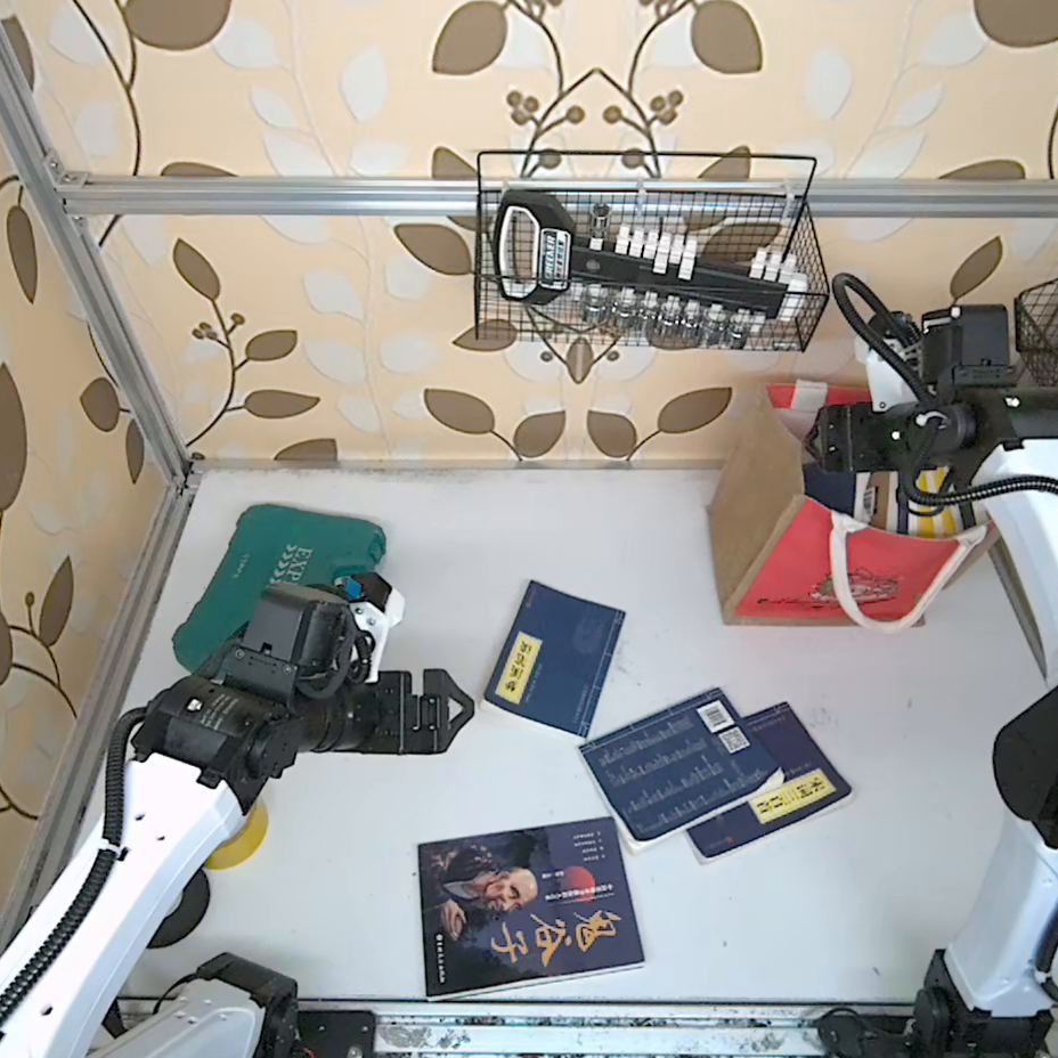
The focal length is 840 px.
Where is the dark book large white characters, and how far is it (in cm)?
(497, 910), 82.2 cm
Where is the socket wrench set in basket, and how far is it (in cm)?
(548, 249), 86.2 cm
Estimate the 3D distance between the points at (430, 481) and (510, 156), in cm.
46.1
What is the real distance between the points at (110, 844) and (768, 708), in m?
0.72
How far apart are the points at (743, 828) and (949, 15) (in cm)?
82.5
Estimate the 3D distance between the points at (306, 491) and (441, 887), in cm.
60.9
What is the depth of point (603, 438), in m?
1.23
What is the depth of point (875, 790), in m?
0.90
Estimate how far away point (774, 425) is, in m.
0.93
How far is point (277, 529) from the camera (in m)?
1.08
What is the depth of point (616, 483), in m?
1.21
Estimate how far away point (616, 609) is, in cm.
105.3
